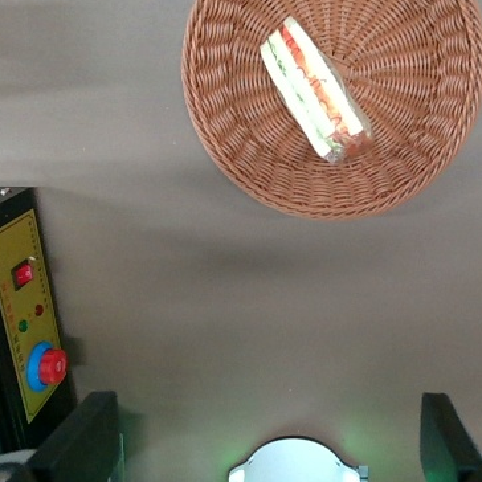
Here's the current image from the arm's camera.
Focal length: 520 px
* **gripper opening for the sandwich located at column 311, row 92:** 5.5 cm
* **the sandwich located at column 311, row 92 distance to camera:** 46.2 cm
